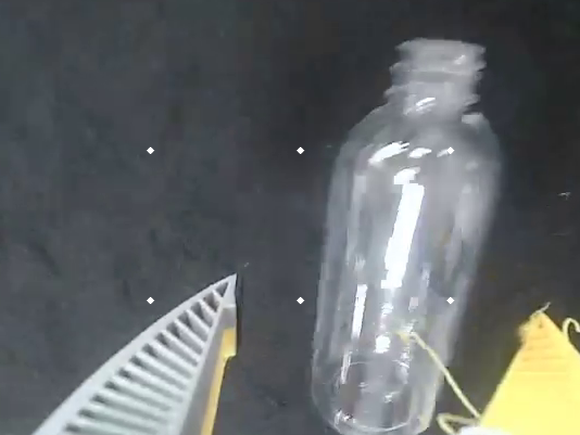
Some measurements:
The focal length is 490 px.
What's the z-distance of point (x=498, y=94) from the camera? about 13.9 centimetres
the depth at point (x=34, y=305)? about 16.9 centimetres
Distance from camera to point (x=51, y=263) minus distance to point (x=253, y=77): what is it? about 2.4 centimetres
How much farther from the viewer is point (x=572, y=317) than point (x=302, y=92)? about 3.0 centimetres
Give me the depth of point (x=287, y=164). about 14.8 centimetres
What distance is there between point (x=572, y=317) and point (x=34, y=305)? about 18.4 centimetres
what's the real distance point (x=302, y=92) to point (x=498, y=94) about 5.5 centimetres
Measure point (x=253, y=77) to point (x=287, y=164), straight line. about 2.7 centimetres
